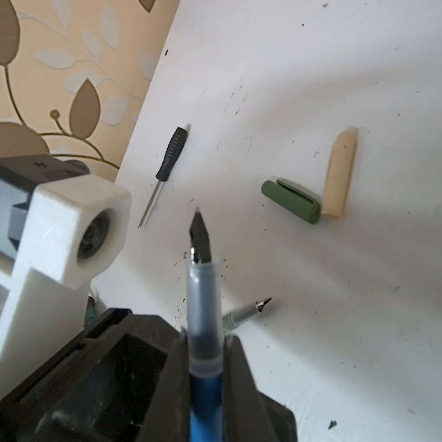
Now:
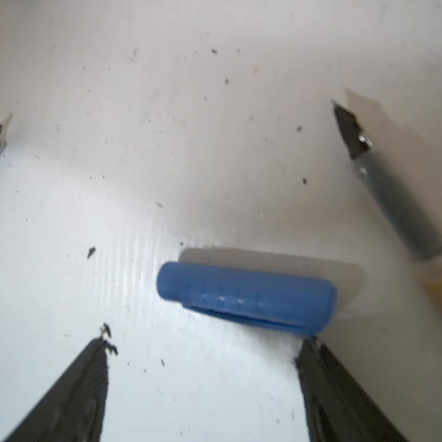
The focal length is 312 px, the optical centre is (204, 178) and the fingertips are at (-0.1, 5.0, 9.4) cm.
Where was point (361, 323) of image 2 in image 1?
out of view
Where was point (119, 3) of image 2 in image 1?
[386, 252]
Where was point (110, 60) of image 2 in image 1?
[372, 285]
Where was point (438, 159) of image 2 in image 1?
out of view
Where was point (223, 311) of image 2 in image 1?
out of view
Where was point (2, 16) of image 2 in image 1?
[284, 229]
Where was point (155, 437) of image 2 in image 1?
out of view
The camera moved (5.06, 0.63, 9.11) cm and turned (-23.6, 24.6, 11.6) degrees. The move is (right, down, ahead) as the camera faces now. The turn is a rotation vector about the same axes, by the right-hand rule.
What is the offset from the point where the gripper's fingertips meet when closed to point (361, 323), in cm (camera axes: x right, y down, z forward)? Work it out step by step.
In image 1: out of view, so can't triangulate
Depth ~ 9.0 cm
Right of the camera ~ 4.5 cm
Down from the camera ~ 3.9 cm
Offset = (right, down, depth) - fingertips = (4.5, 3.9, 9.0) - (-0.1, 5.0, 9.4) = (4.6, -1.1, -0.4) cm
Would the fingertips close on that exact spot? maybe
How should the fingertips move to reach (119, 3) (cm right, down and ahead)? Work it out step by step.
In image 1: (386, 252)
Lens distortion: small
Without the rotation = (386, 252) rotated by (23.6, -24.6, -11.6) degrees = (232, 99)
Parallax in x = 232 - 119 = 113 px
Pixels from centre = 232 - 204 = 28 px
Depth = (focal length * move right - pixels from centre * move ahead) / parallax = (312 * 5.06 - 28 * 9.11) / 113 = (1578.72 - 255.08) / 113 = 1323.64 / 113 = 11.7 cm
Right of the camera ~ -3.2 cm
Down from the camera ~ -6.2 cm
Offset = (right, down, depth) - fingertips = (-3.2, -6.2, 11.7) - (-0.1, 5.0, 9.4) = (-3.1, -11.2, 2.3) cm
Would the fingertips close on that exact spot? no
